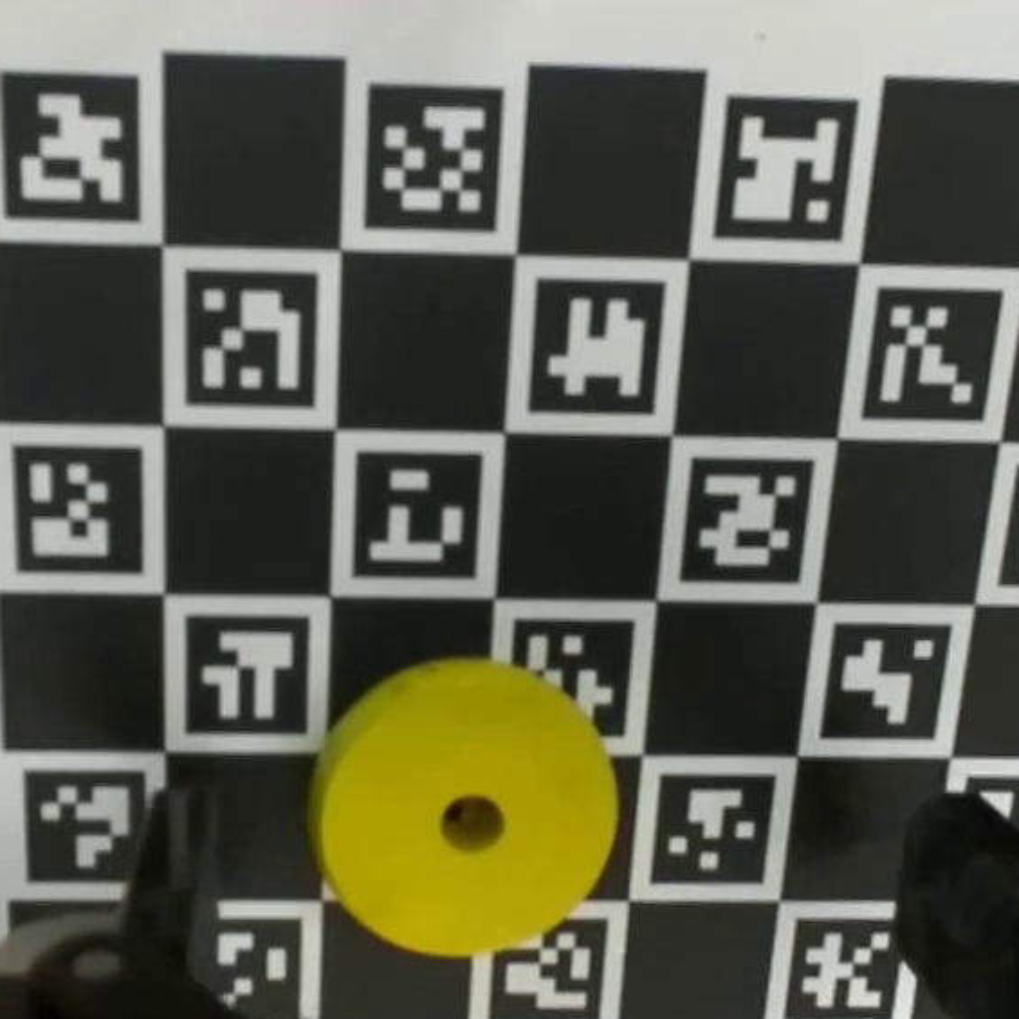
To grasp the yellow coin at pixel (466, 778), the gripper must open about 0.036 metres.
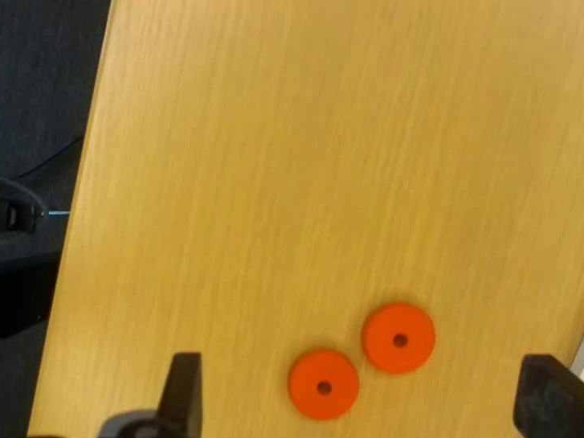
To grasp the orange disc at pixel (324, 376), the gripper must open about 0.036 metres.
